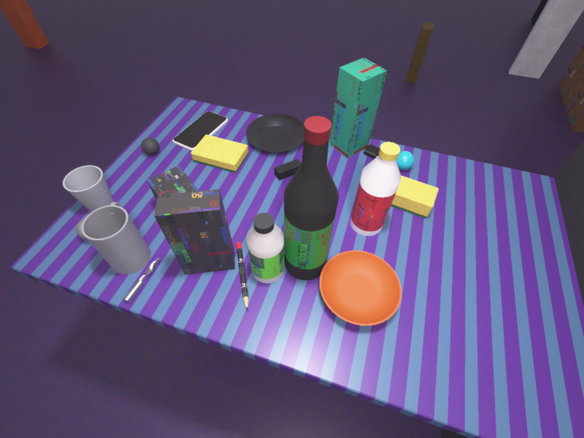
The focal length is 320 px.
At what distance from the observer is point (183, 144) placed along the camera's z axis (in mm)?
778

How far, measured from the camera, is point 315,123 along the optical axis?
359 mm

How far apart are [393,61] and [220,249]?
2290 mm

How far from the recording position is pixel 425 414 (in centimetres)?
45.2

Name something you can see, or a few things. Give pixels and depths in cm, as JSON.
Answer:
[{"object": "phone", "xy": [200, 130], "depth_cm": 81.3}, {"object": "box", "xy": [196, 230], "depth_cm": 48.0}, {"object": "sponge", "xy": [220, 153], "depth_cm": 73.2}, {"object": "bottle", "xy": [310, 205], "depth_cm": 42.0}]

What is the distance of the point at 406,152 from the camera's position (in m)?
0.72

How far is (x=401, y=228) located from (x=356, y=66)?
1.105ft

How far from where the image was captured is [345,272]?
1.899ft

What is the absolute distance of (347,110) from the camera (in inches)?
27.03

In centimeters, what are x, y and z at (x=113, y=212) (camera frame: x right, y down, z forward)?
(-29.7, -1.2, 54.1)

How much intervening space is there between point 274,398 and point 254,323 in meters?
0.62

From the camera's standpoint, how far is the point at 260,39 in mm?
2495

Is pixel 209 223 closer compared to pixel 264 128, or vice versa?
pixel 209 223

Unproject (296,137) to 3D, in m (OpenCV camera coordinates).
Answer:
(0.012, -0.200, 0.800)

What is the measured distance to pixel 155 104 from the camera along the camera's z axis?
195.6 cm

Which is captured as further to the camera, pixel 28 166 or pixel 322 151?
pixel 28 166

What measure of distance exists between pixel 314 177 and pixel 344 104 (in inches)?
13.91

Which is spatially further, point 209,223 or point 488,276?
point 488,276
